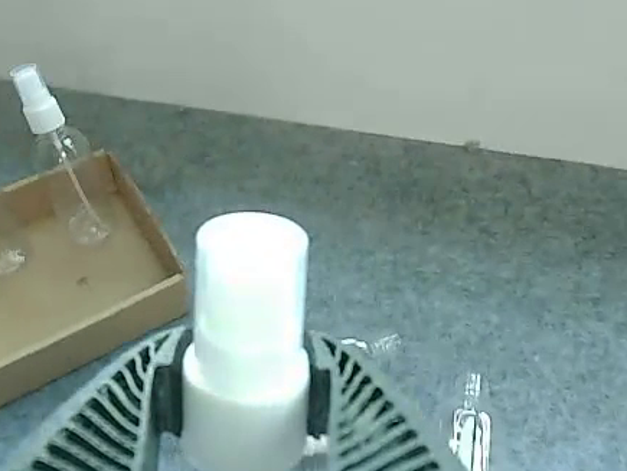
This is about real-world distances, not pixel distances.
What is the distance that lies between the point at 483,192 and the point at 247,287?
44.4cm

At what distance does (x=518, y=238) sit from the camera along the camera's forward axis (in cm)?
49.7

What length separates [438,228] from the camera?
504 mm

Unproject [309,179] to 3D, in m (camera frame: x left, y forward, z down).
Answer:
(0.004, 0.538, -0.047)

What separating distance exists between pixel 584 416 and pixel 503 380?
0.161ft

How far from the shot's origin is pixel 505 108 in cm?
52.7

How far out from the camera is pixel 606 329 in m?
0.446

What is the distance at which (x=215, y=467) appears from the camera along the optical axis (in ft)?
0.394

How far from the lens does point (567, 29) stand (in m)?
0.467

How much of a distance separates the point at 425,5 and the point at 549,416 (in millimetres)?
292

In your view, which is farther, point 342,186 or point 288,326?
point 342,186

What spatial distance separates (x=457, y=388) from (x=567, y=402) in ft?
0.214

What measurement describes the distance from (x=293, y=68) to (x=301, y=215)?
0.423 ft

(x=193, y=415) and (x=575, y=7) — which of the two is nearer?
(x=193, y=415)

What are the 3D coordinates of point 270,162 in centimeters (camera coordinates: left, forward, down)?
(3.7, 55.3, -6.3)

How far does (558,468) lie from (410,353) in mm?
107

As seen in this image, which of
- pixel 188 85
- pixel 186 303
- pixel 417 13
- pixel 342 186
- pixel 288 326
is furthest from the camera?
pixel 188 85

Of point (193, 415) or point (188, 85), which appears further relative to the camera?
point (188, 85)

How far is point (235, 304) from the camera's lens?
0.361 ft

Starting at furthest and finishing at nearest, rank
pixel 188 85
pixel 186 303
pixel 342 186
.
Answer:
pixel 188 85, pixel 342 186, pixel 186 303

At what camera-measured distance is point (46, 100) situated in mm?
409

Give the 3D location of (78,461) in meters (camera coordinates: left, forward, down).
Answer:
(0.033, 0.091, 0.032)

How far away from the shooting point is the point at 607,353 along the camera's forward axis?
0.434m
